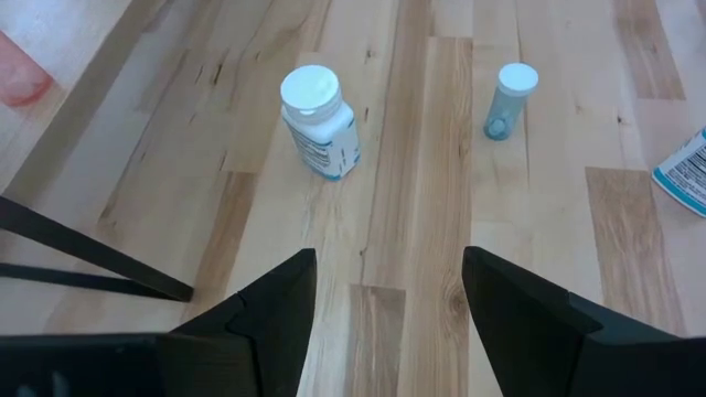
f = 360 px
Query: Which direction, right or left, would a robot push the blue bottle at pixel (507, 99) to get it to the white bottle at pixel (320, 119)?
A. right
B. left
Result: B
Query: Can you tell me if the blue bottle at pixel (507, 99) is narrow enough for a gripper that opens to 5 centimetres?
A. No
B. Yes
Result: B
